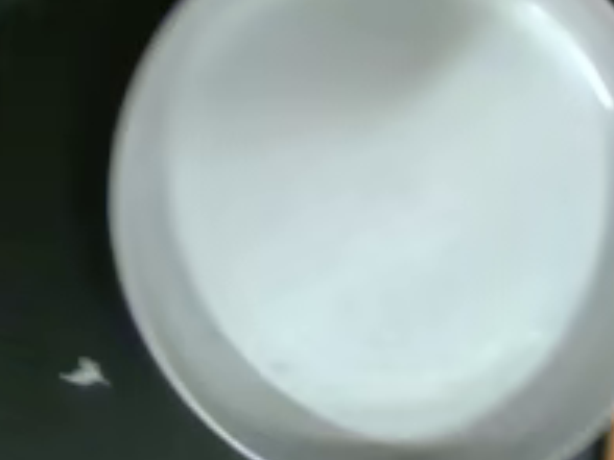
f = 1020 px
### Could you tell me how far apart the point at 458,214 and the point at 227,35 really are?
about 9.6 cm

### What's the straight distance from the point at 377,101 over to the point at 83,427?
about 14.1 cm

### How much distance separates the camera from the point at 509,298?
about 34.3 cm

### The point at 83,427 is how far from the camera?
about 30.7 cm

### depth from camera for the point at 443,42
about 34.5 cm

